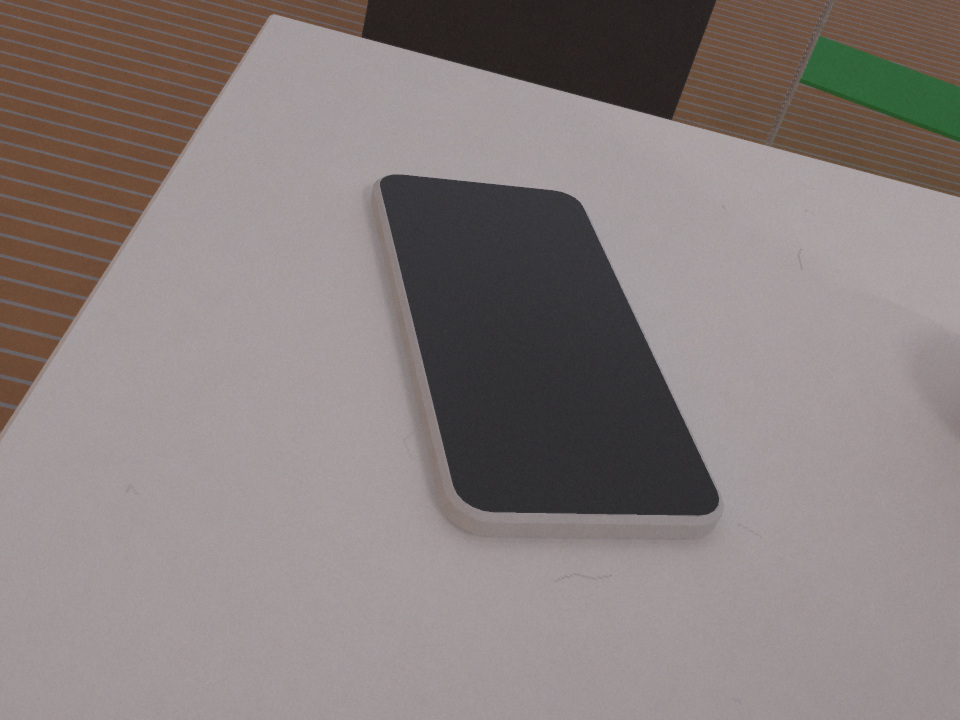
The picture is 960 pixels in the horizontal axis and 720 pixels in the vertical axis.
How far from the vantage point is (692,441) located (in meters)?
0.329

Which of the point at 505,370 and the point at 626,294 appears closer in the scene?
the point at 505,370

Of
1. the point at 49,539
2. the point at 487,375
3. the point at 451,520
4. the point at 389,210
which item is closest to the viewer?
the point at 49,539

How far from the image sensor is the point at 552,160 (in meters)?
0.458

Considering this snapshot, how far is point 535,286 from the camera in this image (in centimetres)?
37.1

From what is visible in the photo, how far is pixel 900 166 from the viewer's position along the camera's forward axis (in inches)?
102.60

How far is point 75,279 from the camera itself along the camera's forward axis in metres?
1.632

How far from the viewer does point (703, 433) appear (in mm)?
347

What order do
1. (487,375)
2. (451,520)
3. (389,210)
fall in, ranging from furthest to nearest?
(389,210), (487,375), (451,520)

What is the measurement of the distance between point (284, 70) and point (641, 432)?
0.744 ft

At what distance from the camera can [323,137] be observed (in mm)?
429

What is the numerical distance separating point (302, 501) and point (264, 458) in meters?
0.017

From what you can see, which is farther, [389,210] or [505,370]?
[389,210]

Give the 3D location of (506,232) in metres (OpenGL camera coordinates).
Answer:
(0.009, 0.043, -0.392)

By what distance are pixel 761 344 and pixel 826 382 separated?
0.024 meters

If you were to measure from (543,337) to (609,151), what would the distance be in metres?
0.150

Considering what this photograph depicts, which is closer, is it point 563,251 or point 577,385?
point 577,385

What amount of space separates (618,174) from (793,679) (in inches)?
9.25

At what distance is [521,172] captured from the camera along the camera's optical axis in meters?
0.444

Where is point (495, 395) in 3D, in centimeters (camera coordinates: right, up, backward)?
(0.4, -1.0, -32.4)

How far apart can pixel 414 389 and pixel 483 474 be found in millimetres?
41

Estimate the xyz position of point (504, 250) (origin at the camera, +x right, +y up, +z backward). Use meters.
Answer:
(0.008, 0.036, -0.383)

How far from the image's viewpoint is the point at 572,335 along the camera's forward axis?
0.355 meters
